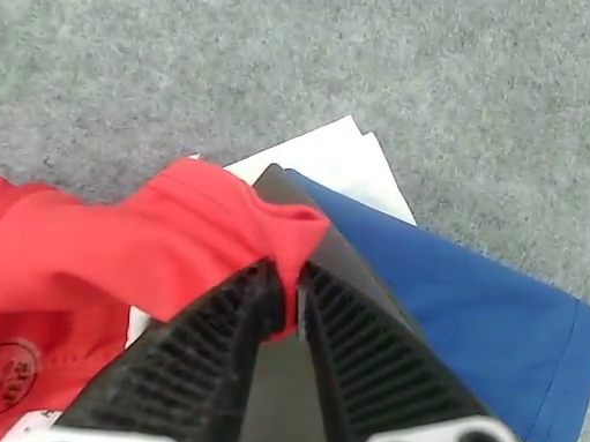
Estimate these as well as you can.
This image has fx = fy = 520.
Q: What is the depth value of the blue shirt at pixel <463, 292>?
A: about 21.8 cm
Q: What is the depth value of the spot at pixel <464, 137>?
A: about 25.1 cm
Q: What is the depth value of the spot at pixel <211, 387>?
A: about 9.1 cm
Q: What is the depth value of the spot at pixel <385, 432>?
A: about 8.0 cm
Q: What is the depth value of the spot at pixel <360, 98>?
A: about 23.5 cm
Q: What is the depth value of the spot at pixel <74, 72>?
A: about 20.3 cm
